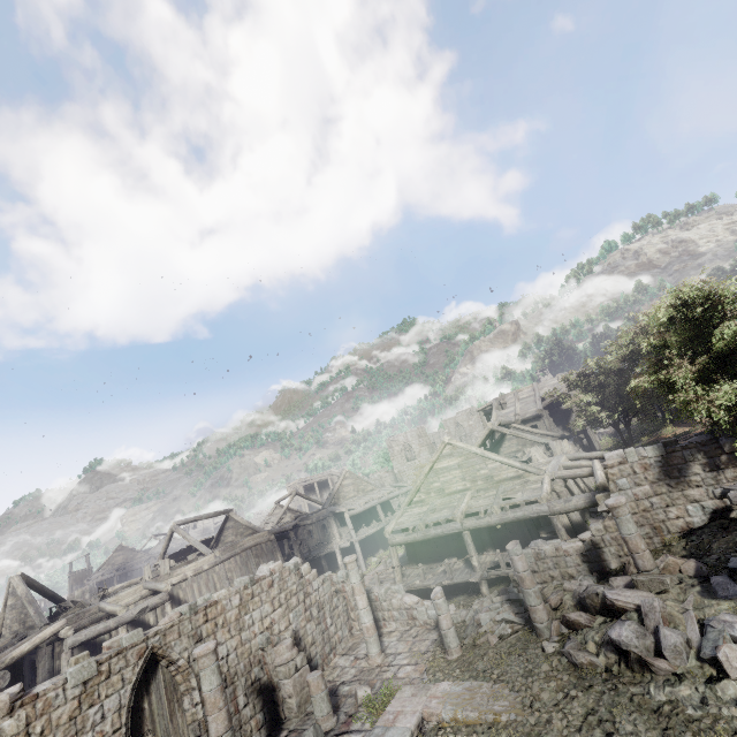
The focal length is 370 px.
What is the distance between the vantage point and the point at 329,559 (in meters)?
34.9

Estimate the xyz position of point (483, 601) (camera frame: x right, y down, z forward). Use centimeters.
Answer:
(477, 970, 1534)

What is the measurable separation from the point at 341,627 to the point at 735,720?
562 inches

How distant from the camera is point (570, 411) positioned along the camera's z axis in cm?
3753

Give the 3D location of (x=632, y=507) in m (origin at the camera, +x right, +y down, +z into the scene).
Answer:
(9.36, 4.92, 13.05)

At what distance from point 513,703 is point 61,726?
11.2 meters

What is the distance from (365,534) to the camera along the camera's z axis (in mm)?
33406

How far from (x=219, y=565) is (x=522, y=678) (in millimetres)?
21697

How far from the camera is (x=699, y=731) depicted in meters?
6.93

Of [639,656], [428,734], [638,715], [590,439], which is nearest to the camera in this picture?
[638,715]

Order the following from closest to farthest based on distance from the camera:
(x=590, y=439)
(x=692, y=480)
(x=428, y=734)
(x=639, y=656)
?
1. (x=639, y=656)
2. (x=428, y=734)
3. (x=692, y=480)
4. (x=590, y=439)

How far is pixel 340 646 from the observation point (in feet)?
54.7

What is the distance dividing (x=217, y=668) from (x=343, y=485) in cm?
2938

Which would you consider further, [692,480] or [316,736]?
[692,480]

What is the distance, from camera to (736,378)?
1224 centimetres

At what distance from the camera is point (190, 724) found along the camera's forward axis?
436 inches

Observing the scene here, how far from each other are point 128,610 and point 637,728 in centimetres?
2205

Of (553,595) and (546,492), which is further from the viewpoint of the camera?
(546,492)

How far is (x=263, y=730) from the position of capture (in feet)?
40.9

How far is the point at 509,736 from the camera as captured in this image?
8.87 m

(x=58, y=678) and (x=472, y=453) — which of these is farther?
(x=472, y=453)

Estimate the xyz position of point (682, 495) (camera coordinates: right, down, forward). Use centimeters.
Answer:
(1056, 428, 1241)

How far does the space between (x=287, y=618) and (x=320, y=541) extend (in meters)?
22.0
